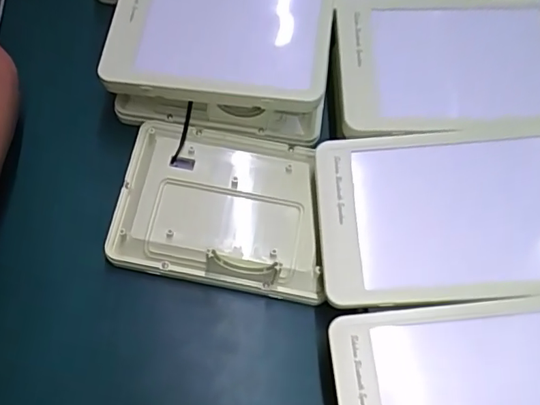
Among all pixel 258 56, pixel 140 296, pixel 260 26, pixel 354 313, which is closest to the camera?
pixel 354 313

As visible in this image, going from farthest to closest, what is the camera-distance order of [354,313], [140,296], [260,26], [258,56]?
[258,56]
[260,26]
[140,296]
[354,313]

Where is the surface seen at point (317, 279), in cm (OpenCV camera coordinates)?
(2.7, 4.5, 30.4)

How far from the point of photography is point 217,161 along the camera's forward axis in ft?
1.104

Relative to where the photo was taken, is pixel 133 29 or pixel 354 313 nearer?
pixel 354 313

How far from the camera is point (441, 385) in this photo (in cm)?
27.6

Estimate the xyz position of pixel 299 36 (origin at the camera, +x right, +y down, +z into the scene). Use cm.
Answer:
(1.8, -10.7, 37.2)

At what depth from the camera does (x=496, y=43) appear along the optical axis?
0.393 meters

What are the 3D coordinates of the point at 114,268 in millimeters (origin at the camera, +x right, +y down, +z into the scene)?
(-93, 40, 308)

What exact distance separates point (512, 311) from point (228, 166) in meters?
0.178

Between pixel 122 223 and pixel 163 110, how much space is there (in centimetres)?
8.2

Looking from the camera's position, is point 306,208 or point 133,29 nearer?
point 306,208

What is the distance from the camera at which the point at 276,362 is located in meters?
0.291

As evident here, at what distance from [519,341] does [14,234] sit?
0.935 feet

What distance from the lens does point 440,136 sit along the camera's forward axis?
12.58 inches

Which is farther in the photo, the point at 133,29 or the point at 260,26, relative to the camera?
the point at 133,29

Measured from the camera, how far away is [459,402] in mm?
275

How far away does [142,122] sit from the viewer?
1.142ft

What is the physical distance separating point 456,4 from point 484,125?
0.312 feet

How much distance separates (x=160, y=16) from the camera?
0.382 m

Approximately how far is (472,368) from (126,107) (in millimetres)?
258

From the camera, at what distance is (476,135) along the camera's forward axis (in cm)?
32.0

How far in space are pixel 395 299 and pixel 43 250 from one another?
0.669 feet
